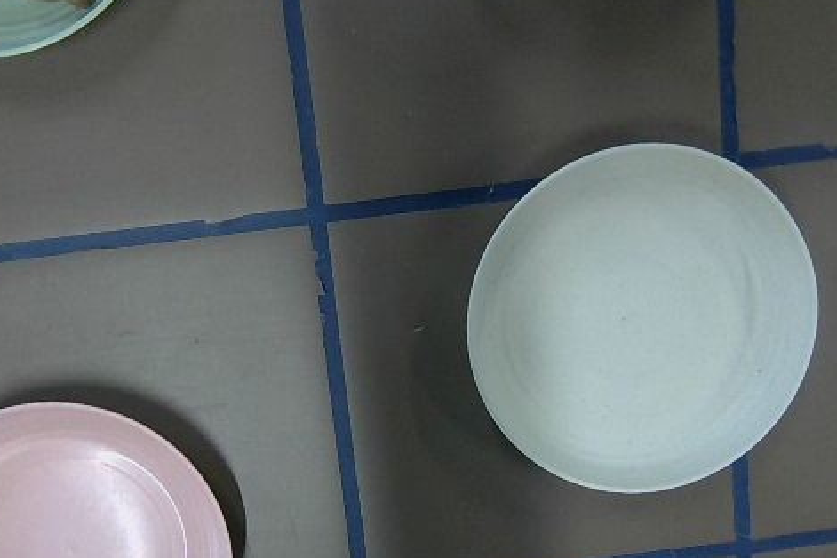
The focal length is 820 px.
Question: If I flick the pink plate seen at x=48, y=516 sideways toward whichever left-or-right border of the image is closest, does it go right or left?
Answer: Left.

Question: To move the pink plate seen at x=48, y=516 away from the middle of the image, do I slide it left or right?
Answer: Left.

